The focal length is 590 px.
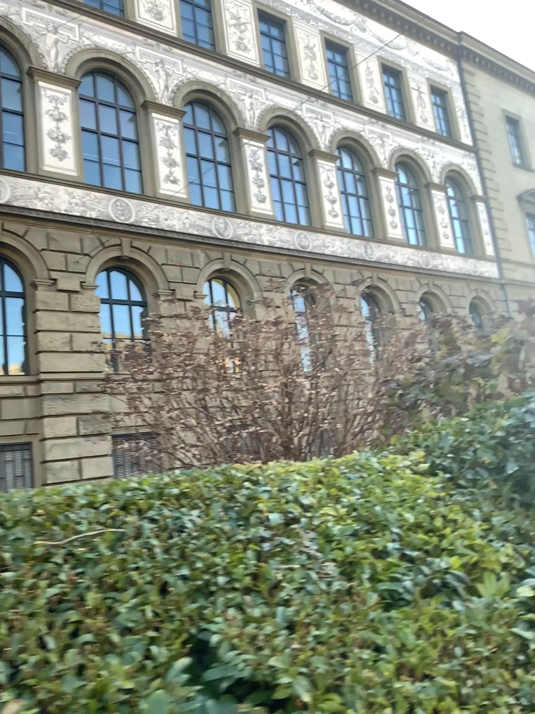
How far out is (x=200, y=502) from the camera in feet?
5.99

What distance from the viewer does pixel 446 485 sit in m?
2.28

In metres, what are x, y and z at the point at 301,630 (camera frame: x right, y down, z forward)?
(0.08, 0.61, 1.28)

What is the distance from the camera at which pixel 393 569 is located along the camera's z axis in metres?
1.62

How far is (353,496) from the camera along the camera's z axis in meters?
2.01

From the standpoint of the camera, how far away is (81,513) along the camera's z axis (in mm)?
1623

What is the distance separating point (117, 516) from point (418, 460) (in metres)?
1.35

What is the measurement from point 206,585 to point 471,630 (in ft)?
2.13

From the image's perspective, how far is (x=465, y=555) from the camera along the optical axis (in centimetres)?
177

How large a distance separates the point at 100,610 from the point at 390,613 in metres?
0.67

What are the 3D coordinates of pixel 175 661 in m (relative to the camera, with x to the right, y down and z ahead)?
(-0.17, 0.60, 1.13)

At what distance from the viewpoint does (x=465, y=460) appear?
244 centimetres

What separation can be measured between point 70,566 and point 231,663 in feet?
1.50

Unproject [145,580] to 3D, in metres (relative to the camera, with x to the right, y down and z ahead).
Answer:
(-0.28, 0.53, 1.37)

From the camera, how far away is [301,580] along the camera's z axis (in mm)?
1477

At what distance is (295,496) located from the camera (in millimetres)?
1947
